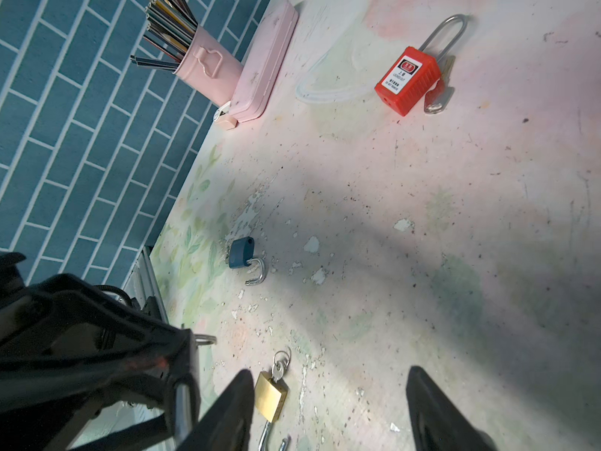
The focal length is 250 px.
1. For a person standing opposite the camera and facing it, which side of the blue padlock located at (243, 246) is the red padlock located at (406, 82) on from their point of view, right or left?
Left
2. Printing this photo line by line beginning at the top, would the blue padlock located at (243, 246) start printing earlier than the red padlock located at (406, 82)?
No
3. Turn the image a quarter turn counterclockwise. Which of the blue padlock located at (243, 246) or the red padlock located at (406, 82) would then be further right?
The blue padlock
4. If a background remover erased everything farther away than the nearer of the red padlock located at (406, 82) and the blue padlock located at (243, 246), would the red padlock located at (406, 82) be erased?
No
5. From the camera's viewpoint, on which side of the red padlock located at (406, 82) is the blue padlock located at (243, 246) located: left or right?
Left
